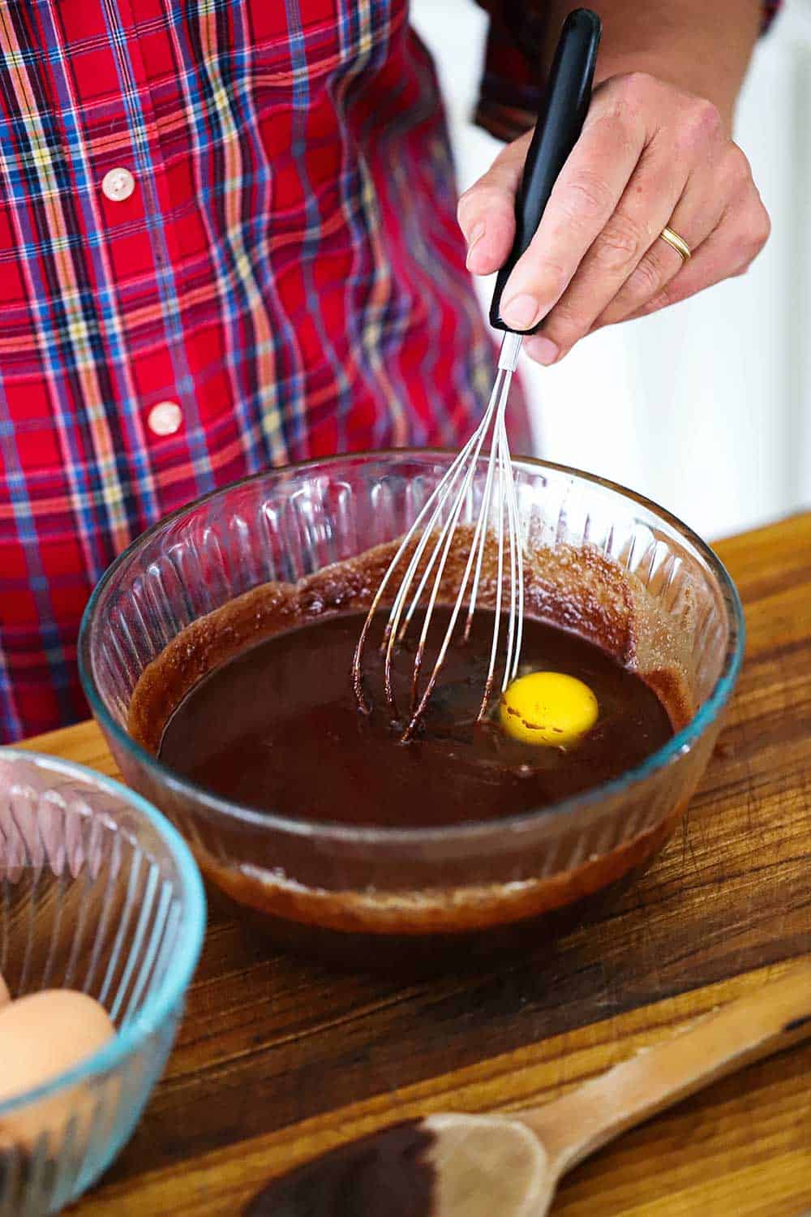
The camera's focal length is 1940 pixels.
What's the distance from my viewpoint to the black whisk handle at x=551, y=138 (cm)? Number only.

71.6

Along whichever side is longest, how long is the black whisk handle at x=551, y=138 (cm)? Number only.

12.2

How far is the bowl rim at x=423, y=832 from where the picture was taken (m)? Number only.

0.601

